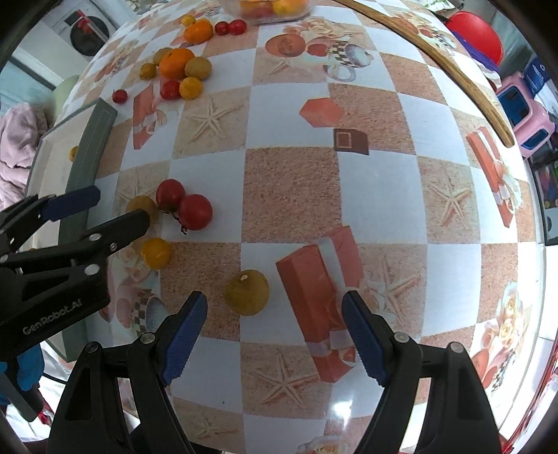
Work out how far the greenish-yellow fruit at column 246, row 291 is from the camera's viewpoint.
0.112 meters
